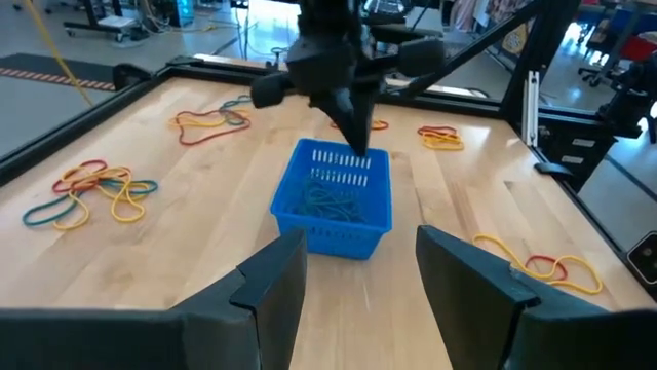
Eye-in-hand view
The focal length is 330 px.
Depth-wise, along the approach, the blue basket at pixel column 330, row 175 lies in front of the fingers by 32.0cm.
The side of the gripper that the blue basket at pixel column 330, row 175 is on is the left.
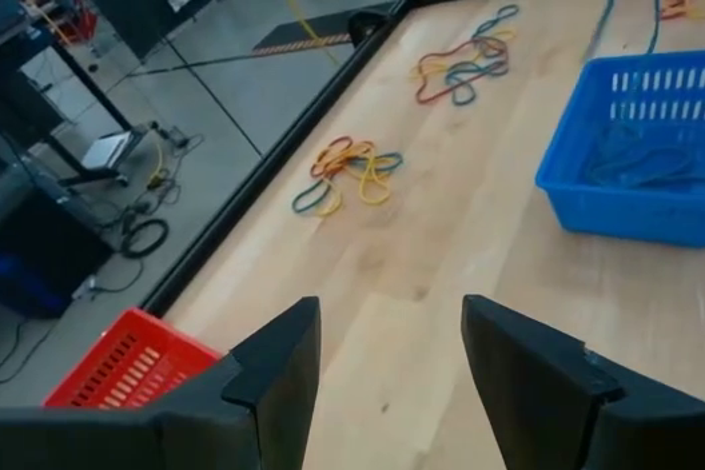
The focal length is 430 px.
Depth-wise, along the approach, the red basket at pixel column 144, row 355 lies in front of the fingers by 22.6cm.
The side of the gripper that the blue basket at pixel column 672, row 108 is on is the right.
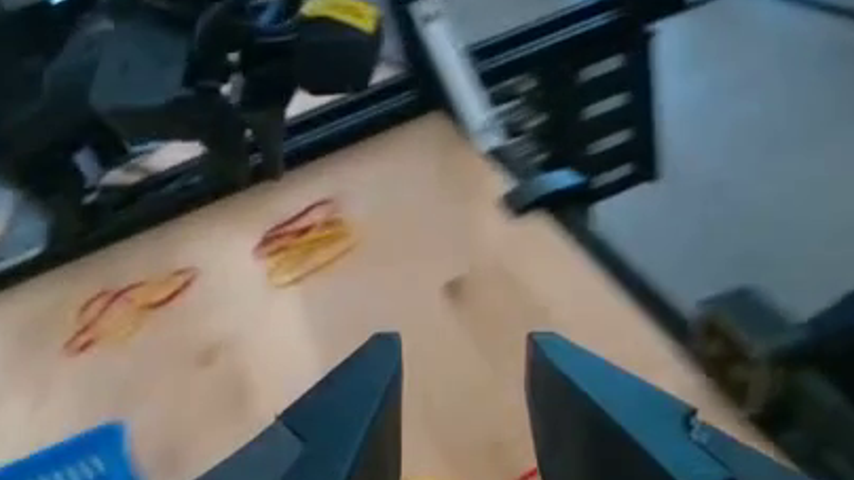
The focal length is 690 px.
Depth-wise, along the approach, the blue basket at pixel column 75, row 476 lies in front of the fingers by 20.2cm.
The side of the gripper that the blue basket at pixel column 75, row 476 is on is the left.
